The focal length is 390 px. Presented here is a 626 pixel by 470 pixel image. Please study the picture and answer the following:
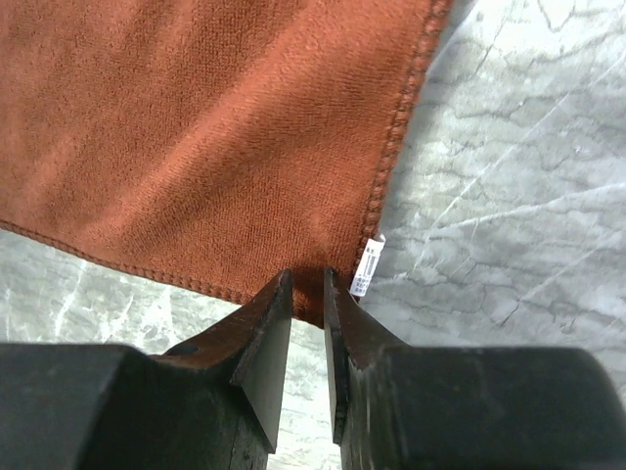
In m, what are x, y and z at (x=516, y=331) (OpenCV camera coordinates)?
(0.070, 0.035, 0.136)

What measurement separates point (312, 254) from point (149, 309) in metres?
0.097

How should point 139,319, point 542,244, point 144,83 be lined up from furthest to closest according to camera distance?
point 139,319, point 144,83, point 542,244

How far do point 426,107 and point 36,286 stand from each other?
0.223m

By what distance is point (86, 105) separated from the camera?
155 mm

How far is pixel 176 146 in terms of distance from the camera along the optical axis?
0.147m

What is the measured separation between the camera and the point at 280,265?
154mm

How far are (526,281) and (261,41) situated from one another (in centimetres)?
11.8

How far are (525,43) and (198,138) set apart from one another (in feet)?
0.356

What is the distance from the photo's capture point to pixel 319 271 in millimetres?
149

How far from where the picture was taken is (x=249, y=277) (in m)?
0.161

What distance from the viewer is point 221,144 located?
0.136 m

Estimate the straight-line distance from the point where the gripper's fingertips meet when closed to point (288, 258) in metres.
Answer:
0.012

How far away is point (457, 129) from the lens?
0.384 feet

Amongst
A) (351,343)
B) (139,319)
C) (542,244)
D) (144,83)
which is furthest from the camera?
(139,319)

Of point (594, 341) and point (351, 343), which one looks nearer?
point (351, 343)

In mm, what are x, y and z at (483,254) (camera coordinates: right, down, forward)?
(55, 7, 129)

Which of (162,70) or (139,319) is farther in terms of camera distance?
(139,319)

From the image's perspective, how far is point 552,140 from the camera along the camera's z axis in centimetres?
11.1

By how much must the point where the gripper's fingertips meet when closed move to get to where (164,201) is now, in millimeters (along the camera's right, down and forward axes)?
(-57, -32, 5)

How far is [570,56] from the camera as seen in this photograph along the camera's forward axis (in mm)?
102

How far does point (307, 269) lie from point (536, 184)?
84mm

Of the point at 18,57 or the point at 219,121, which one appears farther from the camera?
the point at 18,57

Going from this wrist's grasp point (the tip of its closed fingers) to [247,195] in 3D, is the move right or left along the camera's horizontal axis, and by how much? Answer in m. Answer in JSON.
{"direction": "left", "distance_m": 0.022}

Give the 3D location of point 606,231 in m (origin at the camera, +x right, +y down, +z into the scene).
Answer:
(0.087, -0.001, 0.115)

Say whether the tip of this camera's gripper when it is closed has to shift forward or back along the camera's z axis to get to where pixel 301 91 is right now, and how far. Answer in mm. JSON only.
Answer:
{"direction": "back", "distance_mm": 28}

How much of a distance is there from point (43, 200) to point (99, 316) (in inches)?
2.61
